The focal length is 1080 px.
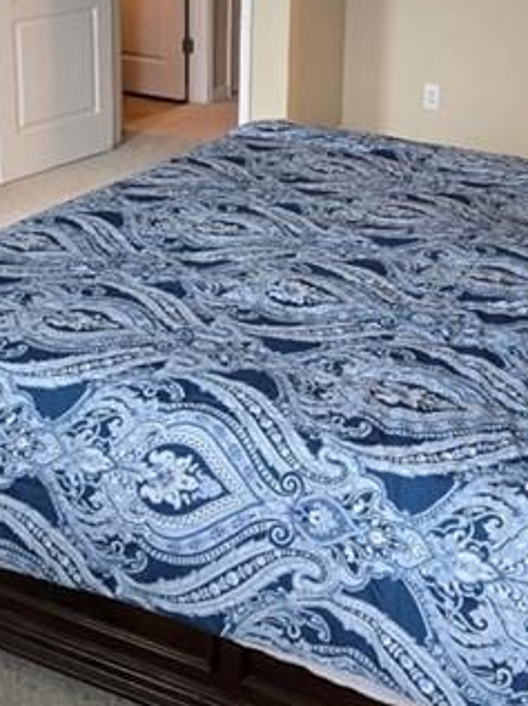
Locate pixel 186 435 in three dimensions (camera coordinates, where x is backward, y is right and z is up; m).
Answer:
(-1.70, -0.12, -0.12)

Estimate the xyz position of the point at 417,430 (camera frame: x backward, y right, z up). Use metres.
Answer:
(-1.64, 0.23, -0.11)

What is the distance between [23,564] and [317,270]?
79cm

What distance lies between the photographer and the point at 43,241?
233 cm

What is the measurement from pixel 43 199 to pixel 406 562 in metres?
3.22

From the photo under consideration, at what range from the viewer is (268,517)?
1641 mm

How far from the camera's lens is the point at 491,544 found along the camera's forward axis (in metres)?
1.52

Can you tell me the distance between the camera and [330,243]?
7.77 ft

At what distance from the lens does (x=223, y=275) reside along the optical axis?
2181 millimetres

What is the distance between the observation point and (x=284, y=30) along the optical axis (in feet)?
14.5

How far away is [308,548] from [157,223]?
1.05m

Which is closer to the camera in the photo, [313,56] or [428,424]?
[428,424]

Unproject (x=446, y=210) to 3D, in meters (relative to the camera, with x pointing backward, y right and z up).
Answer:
(-2.59, 0.45, 0.35)

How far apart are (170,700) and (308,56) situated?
3315 mm

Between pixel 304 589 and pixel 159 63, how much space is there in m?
4.90

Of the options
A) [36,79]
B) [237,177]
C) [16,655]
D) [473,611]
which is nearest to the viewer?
[473,611]

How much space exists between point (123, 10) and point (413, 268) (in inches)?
173

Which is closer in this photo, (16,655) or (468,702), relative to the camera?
(468,702)

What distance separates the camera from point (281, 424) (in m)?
1.67

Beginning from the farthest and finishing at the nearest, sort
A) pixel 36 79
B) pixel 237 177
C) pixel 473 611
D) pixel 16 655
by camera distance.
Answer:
pixel 36 79 → pixel 237 177 → pixel 16 655 → pixel 473 611

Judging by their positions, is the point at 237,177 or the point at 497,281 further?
the point at 237,177

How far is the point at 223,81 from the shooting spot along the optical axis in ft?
20.1

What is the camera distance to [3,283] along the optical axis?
2108 mm
